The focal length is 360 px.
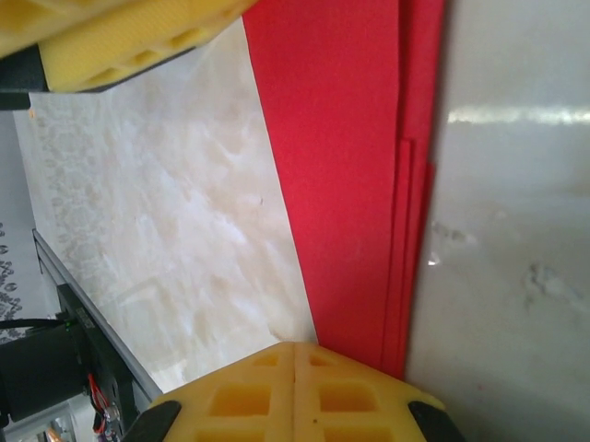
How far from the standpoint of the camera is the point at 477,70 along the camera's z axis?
53mm

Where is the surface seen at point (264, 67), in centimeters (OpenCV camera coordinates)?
(-0.7, -3.6, 8.2)

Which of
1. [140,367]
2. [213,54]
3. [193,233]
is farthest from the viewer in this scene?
[140,367]

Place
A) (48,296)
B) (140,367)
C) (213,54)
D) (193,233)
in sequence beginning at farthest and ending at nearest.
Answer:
(48,296)
(140,367)
(193,233)
(213,54)

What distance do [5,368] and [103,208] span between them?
6.20 inches

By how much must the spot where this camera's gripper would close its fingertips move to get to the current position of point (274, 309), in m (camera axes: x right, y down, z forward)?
(-0.006, -0.012, 0.008)

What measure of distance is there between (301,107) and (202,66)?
4.7 cm

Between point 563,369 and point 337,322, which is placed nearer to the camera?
point 563,369

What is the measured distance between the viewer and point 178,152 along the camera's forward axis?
0.419 ft

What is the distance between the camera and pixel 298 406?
0.062 meters

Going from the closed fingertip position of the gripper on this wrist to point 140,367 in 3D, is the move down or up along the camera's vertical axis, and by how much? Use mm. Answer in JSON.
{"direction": "down", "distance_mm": 52}

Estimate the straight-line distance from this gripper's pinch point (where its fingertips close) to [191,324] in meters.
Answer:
0.069

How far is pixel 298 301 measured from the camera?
93mm

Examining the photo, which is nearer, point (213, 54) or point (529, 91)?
point (529, 91)

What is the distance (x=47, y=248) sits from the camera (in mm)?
432

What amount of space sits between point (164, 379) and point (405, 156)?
0.177 m

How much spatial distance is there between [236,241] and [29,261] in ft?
1.837

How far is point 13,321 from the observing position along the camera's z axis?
287mm

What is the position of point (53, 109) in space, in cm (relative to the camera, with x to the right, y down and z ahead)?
(-17.9, -8.6, 26.6)

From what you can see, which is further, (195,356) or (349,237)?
(195,356)

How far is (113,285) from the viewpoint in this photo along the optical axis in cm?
22.8

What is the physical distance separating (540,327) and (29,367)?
0.332 m

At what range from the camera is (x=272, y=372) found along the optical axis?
0.243 ft

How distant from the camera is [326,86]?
0.070m

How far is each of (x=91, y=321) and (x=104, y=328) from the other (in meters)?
0.034

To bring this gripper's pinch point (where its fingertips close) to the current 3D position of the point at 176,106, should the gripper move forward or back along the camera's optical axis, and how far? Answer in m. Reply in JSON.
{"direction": "forward", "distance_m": 0.029}

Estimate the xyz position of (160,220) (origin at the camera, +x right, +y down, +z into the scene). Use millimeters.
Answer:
(-56, -2, 150)
